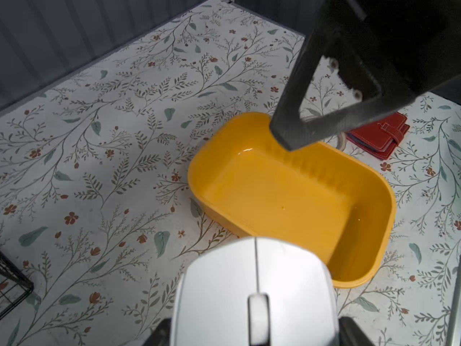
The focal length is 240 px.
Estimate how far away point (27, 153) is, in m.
0.368
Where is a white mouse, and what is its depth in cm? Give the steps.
Position in the image: (255, 333)
Edges: (172, 323), (338, 323)
Apparent size = 338 - 172 = 166 px
Real size ≈ 5.2 cm
Depth = focal length × real size / apparent size = 240 × 5.2 / 166 = 7.5 cm
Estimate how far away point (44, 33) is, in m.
0.428
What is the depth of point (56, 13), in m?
0.428
